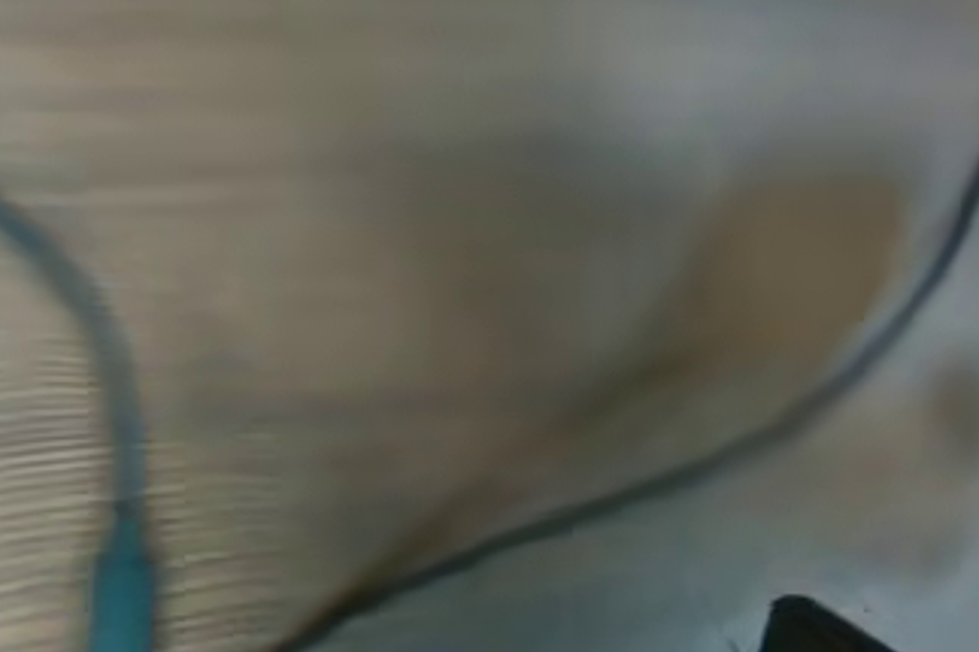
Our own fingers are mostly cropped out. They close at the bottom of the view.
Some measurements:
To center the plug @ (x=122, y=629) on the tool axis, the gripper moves 5.5 centimetres to the left and 8.6 centimetres down.
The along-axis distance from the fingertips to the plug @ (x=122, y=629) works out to 8.6 centimetres.
